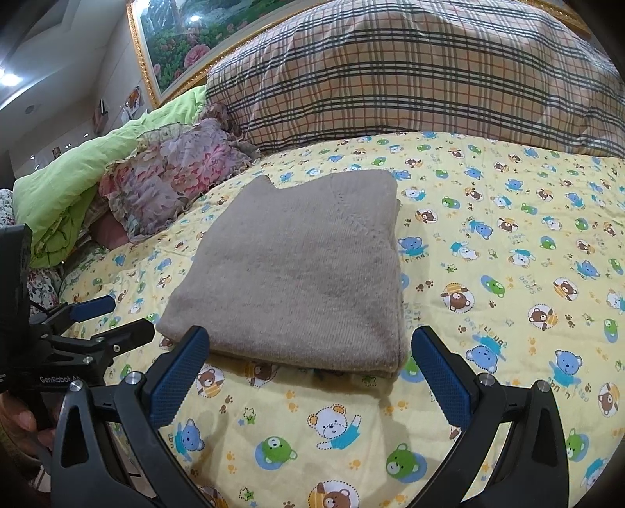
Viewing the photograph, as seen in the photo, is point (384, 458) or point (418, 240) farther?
point (418, 240)

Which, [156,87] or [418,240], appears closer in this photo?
[418,240]

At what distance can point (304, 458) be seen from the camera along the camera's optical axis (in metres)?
0.11

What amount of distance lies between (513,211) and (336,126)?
1.376 feet

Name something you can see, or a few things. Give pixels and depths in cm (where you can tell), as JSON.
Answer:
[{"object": "floral ruffled cushion", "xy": [175, 176], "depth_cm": 51.1}, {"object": "big plaid pillow", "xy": [409, 74], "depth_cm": 34.9}, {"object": "lime-green quilt", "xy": [79, 184]}, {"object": "gold-framed flower painting", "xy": [175, 43]}]

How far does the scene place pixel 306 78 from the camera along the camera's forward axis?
43.9cm

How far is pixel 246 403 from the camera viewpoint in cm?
15.4

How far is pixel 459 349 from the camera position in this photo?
0.15 m

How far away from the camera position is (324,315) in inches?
6.31

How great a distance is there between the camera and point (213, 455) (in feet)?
0.39

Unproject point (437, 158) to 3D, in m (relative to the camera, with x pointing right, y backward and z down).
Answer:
(0.220, -0.348, -0.174)

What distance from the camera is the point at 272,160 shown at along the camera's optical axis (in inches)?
22.48

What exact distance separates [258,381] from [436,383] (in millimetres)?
136

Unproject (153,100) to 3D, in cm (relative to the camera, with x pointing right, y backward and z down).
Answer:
(-93.6, -97.1, -94.6)

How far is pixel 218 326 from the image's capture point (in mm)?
174

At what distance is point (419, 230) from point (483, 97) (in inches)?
14.30

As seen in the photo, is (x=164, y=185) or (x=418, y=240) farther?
(x=164, y=185)

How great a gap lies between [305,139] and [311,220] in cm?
42.5
